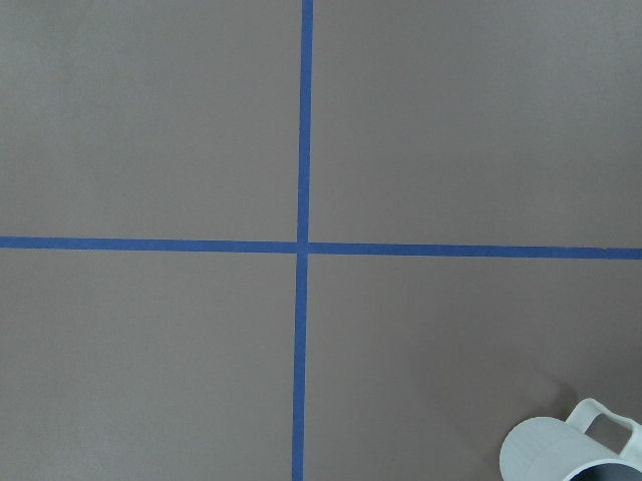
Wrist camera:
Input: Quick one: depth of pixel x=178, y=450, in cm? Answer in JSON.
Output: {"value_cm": 40.0}
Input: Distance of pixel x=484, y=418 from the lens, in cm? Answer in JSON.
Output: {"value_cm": 40.3}
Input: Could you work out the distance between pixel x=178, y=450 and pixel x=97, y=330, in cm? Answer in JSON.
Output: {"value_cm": 12.4}
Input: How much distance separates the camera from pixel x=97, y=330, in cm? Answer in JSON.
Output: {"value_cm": 40.3}
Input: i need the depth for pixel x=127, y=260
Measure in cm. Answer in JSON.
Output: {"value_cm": 40.5}
